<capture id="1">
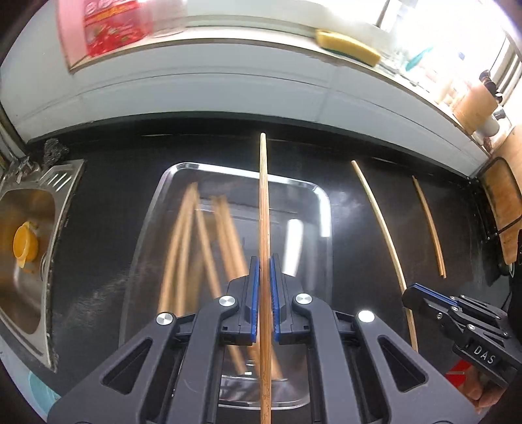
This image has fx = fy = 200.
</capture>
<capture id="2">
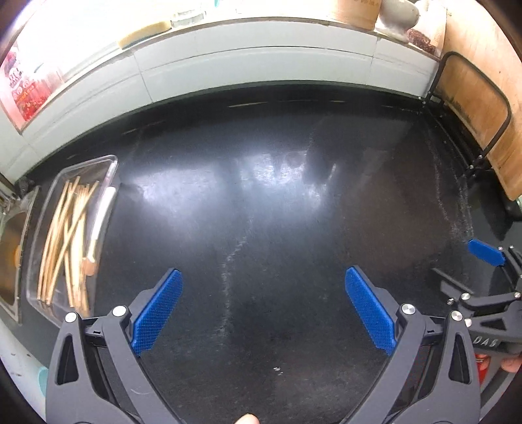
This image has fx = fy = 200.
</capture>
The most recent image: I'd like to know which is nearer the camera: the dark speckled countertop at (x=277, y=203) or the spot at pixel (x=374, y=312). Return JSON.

{"value": "spot at pixel (x=374, y=312)"}

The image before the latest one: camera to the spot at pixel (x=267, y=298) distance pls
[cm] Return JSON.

{"value_cm": 10.8}

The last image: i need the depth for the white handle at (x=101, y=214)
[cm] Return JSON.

{"value_cm": 23.5}

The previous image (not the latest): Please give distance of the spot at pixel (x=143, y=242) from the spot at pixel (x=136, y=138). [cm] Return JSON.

{"value_cm": 26.3}

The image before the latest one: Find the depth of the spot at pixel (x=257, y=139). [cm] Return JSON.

{"value_cm": 40.8}

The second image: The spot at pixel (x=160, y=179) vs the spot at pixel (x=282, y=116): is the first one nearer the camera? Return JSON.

{"value": true}

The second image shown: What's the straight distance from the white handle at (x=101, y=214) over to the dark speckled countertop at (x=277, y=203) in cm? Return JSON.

{"value_cm": 26.6}

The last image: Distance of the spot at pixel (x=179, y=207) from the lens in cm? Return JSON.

{"value_cm": 25.3}

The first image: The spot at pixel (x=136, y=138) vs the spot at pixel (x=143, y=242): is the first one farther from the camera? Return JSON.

{"value": true}

